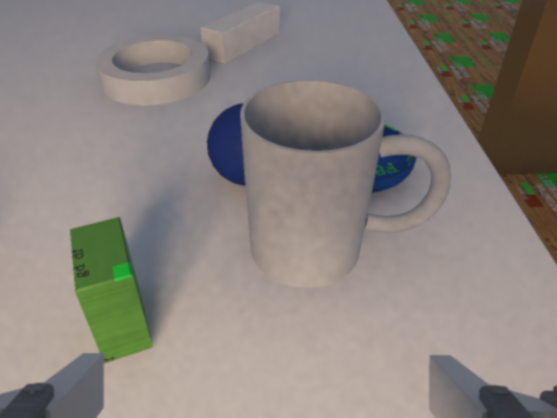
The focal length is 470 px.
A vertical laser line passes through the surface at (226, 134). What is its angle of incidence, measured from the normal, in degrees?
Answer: Approximately 48 deg.
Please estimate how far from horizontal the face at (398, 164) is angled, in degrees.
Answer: Approximately 0 deg.
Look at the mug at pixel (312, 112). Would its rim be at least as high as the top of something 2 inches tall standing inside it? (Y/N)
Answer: Y.
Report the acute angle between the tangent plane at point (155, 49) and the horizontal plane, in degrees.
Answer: Approximately 90 deg.
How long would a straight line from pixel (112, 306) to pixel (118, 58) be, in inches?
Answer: Approximately 13 inches.
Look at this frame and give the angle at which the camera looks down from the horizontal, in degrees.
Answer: Approximately 42 deg.
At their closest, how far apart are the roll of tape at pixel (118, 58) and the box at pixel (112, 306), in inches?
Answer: Approximately 8 inches.
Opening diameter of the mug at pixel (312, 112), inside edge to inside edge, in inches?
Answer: Approximately 3 inches.
